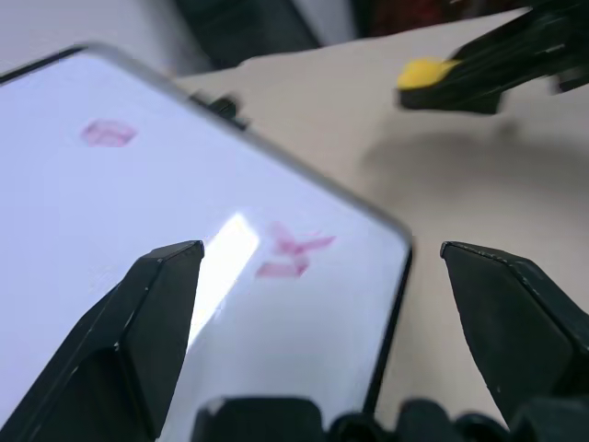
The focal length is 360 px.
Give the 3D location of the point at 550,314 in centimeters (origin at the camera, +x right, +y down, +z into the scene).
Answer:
(4.6, 1.7, 6.5)

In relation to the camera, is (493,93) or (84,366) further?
(493,93)

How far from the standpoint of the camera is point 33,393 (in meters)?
0.06

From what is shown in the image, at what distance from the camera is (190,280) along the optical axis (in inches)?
3.63

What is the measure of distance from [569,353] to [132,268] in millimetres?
82

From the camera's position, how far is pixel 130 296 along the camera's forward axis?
67mm

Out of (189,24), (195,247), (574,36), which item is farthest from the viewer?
(189,24)

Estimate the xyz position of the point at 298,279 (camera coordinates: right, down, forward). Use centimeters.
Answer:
(0.2, 2.4, 15.6)

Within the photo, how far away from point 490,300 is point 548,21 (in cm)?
16.8

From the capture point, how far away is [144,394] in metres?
0.07

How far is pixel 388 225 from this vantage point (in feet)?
0.64

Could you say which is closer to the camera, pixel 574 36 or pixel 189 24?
pixel 574 36

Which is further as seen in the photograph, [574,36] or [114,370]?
[574,36]

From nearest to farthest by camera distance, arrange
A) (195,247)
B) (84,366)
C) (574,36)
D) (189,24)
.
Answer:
(84,366), (195,247), (574,36), (189,24)

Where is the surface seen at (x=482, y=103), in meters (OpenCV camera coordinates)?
(0.117, -0.074, 0.223)

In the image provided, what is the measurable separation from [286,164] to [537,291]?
15.0cm

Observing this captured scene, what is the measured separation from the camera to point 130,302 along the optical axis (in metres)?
0.07

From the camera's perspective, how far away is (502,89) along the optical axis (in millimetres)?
204

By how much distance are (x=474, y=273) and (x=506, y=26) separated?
0.18 metres

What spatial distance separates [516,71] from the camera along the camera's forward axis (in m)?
0.19

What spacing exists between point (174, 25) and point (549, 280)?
2.925 ft

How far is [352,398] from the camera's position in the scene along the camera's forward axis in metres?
0.13
